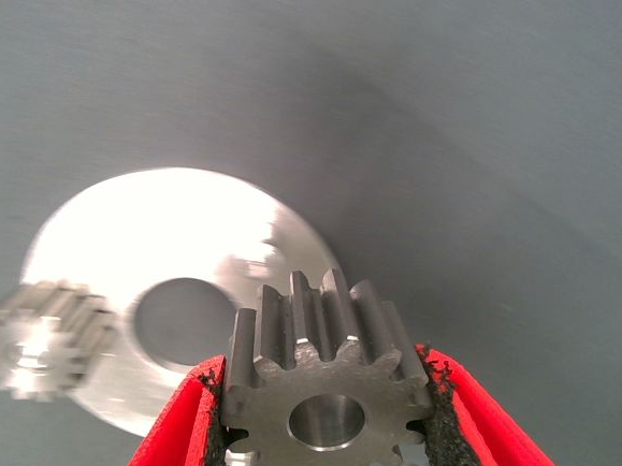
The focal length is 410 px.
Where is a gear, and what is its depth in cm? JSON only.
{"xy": [324, 387], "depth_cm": 7.5}
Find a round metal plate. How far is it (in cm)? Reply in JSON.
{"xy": [141, 230], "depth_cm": 15.9}
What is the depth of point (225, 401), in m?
0.077
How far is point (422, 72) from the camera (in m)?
0.148
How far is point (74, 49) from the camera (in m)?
0.141
